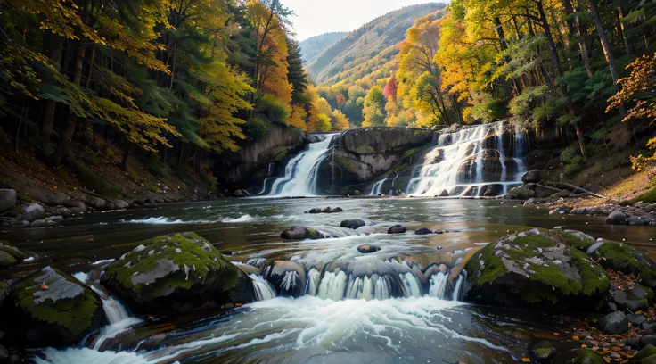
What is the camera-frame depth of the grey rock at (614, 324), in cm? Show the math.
Edges: (597, 322), (628, 322)
Real size across the line of sight ≈ 35.3 cm
Size in pixels = 628 - 597 = 31 px
Focal length ≈ 320 px
Distance = focal length * real size / size in pixels = 320 * 35.3 / 31 = 364.4 cm
